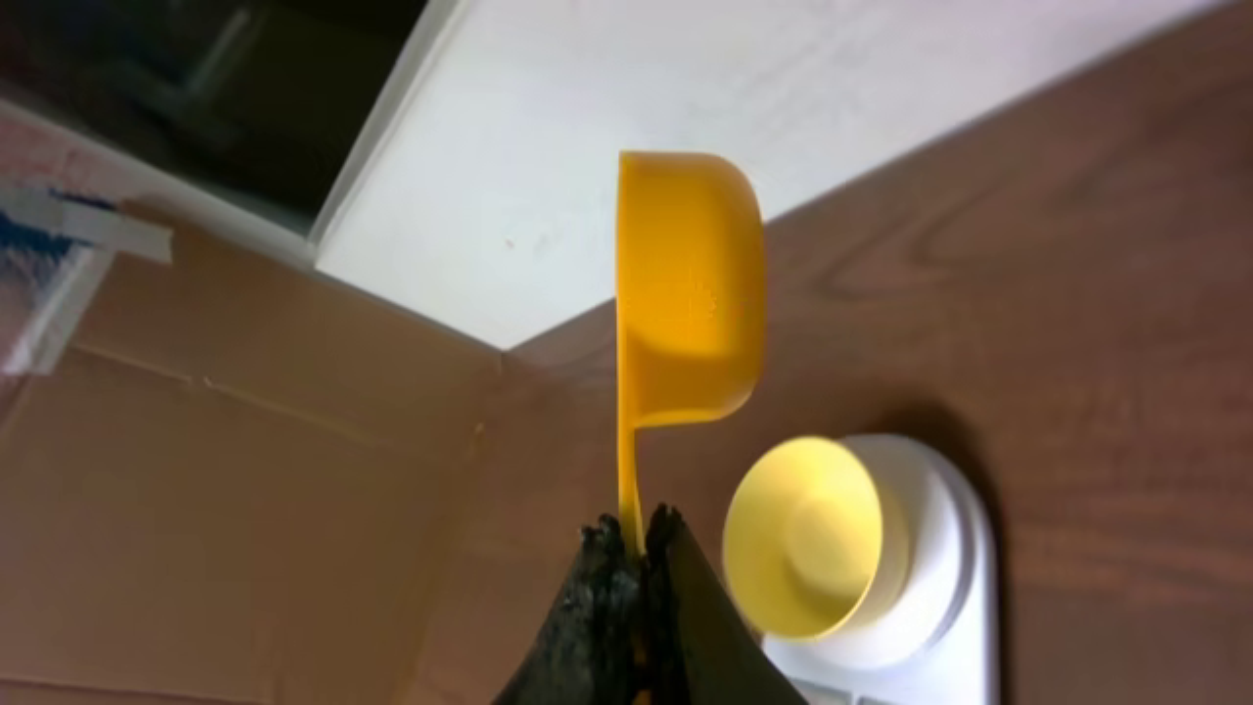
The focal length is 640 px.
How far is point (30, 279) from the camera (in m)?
0.793
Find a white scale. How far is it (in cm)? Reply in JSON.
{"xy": [915, 658], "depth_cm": 35.1}
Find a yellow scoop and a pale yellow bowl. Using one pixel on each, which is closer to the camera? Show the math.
Yellow scoop: pixel (690, 218), depth ~ 11.5 cm
Pale yellow bowl: pixel (815, 541), depth ~ 41.2 cm
Depths: 11.5 < 41.2
Closer to the camera: yellow scoop
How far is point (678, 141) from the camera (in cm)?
58.2
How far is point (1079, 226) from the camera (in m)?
0.395
